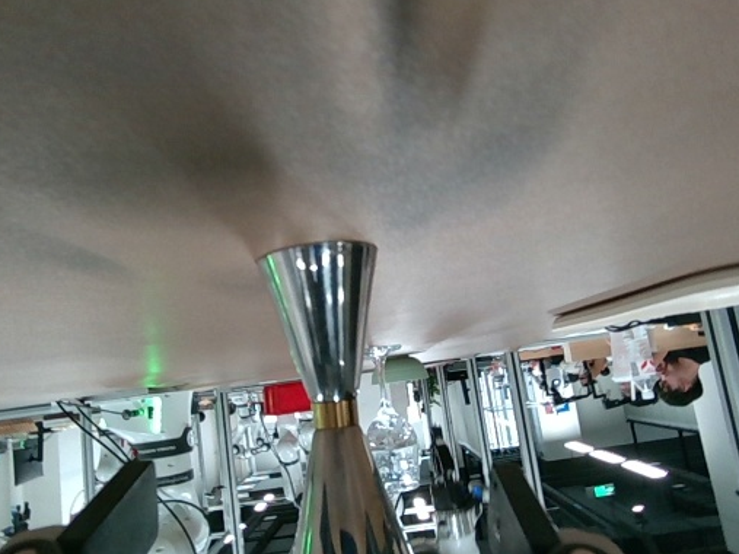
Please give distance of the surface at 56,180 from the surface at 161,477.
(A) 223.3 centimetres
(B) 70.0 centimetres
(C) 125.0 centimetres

C

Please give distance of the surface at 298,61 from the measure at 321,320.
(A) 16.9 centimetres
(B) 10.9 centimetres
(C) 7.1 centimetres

B

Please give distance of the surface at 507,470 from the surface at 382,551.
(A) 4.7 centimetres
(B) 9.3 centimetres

A

